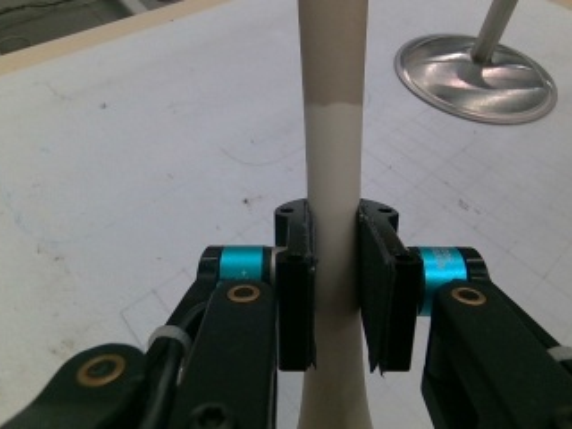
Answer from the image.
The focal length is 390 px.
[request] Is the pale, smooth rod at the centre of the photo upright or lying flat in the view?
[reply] Upright
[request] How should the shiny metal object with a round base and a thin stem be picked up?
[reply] Grip it gently by its thin stem and lift it straight up, keeping its round base level.
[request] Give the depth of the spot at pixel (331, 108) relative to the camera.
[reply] Approximately 87 mm.
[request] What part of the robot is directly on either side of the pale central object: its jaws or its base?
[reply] Jaws
